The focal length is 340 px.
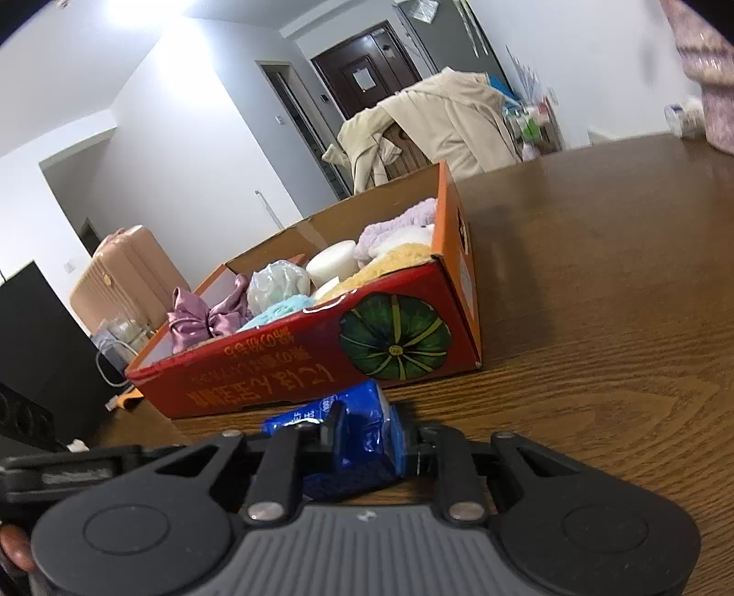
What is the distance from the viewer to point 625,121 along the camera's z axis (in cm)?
61.8

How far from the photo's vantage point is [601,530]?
0.044 meters

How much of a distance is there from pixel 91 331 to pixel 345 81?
178.61 inches

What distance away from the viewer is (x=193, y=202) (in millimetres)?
2827

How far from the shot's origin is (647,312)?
144mm

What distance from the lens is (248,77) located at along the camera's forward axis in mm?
2382

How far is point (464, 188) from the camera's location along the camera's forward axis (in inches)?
17.14

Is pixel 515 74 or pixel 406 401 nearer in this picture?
pixel 406 401

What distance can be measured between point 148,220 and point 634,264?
13.317 feet

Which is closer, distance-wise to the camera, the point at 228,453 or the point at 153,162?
the point at 228,453

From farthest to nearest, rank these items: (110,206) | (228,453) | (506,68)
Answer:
(110,206)
(506,68)
(228,453)

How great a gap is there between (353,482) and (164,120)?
3.505m

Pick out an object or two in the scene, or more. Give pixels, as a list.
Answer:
- tissue pack (353, 440)

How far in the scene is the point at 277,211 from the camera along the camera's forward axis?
275.8 cm

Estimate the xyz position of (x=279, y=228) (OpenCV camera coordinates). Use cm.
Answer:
(-79.2, -91.3, 286.0)

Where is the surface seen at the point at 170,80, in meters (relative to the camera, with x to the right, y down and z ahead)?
(-1.756, -2.227, 2.012)

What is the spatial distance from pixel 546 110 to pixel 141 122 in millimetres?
3415

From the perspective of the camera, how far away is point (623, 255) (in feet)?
0.609
